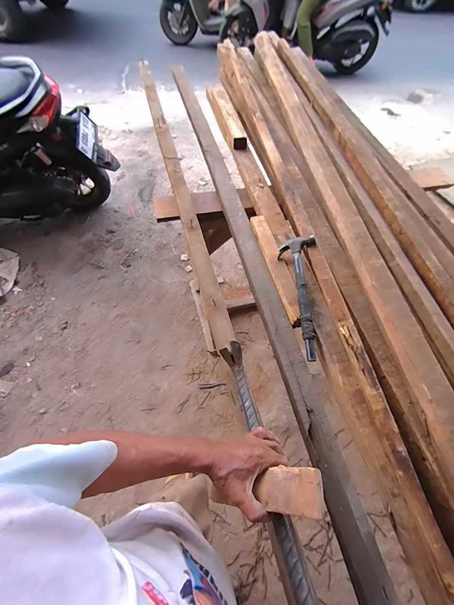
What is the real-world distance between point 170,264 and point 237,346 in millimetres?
1288

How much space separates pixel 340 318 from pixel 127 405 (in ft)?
3.723

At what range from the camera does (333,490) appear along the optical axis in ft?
1.814

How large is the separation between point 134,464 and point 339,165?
992 mm

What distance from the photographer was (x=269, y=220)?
2.865ft

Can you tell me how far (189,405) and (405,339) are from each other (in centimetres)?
103.1

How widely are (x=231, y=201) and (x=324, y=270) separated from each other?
16.18 inches

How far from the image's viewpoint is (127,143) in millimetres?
2382

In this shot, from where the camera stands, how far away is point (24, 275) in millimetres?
1730

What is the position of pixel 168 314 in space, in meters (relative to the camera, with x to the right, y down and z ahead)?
(-0.344, 0.072, 1.618)

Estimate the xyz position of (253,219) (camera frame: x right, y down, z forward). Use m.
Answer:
(0.086, -0.263, 0.882)

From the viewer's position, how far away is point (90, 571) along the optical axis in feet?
0.660

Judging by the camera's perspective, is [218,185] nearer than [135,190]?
Yes

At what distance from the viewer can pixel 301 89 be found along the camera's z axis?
1175 mm

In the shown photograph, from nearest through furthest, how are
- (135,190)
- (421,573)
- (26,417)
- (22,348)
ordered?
(421,573)
(26,417)
(22,348)
(135,190)

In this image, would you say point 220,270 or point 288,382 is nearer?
point 288,382

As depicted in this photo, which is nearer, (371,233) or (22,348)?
(371,233)

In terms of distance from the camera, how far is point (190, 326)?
157.1 centimetres

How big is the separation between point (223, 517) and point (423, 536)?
90.7 centimetres

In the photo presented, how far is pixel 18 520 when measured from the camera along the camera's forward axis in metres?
0.174

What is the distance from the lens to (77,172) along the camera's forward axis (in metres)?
1.761

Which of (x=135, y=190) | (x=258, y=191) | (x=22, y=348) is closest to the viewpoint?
(x=258, y=191)

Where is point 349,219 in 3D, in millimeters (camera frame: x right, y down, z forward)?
(350, -235, 789)
